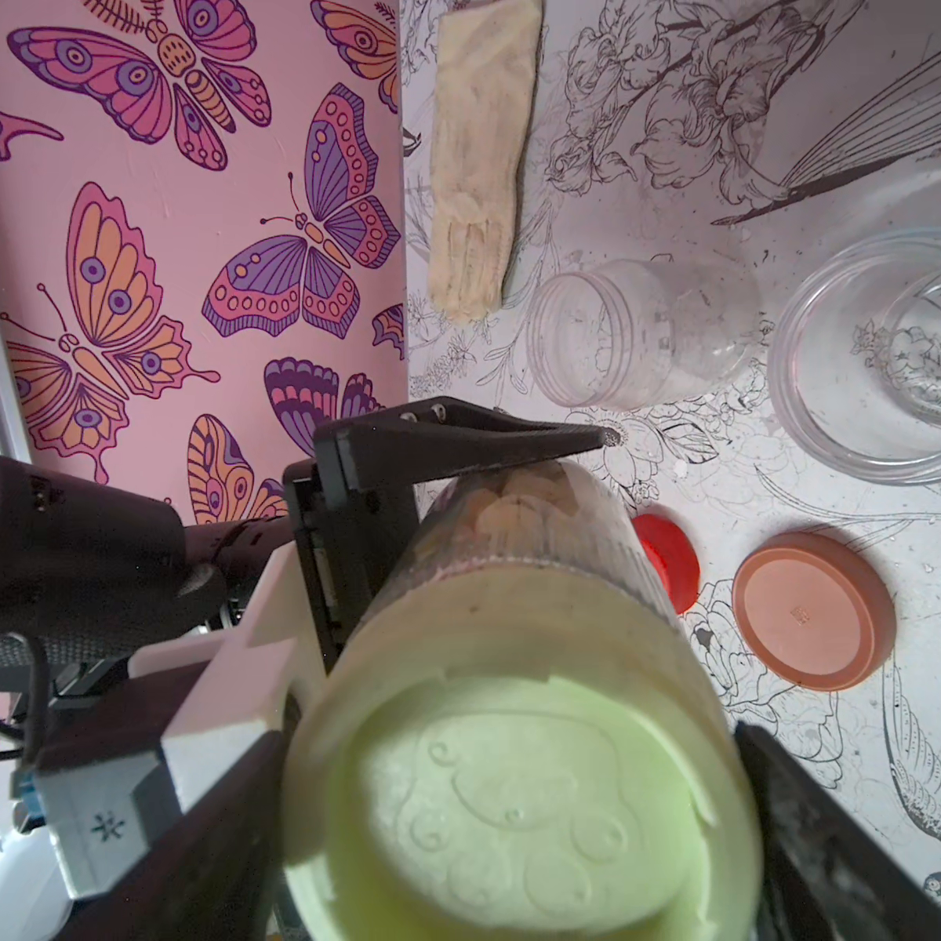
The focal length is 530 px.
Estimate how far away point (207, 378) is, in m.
0.596
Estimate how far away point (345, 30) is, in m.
0.590
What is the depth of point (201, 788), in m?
0.097
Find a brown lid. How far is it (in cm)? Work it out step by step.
Pixel: (814, 609)
Opposite edges: (763, 661), (864, 561)
Size in the image = √((864 - 763)² + (661 - 561)²) = 142 px
Physical size ≈ 8.2 cm
Depth = focal length × physical size / size in the image = 530 × 8.2 / 142 = 30.6 cm
